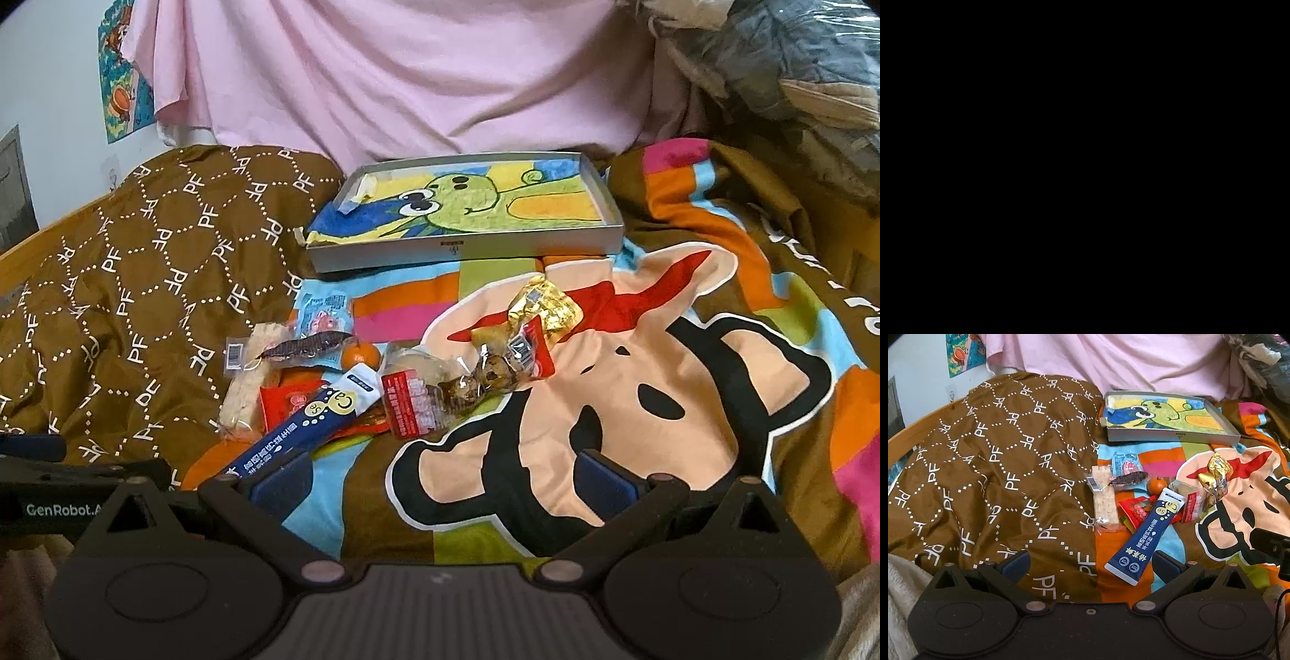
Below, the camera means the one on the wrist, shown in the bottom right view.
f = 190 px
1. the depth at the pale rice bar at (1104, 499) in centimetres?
29.4 centimetres.
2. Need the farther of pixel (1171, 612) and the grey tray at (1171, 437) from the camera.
The grey tray at (1171, 437).
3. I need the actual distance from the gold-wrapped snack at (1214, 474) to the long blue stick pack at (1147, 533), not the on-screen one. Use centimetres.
23.1 centimetres.
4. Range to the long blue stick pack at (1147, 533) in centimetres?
24.1 centimetres.
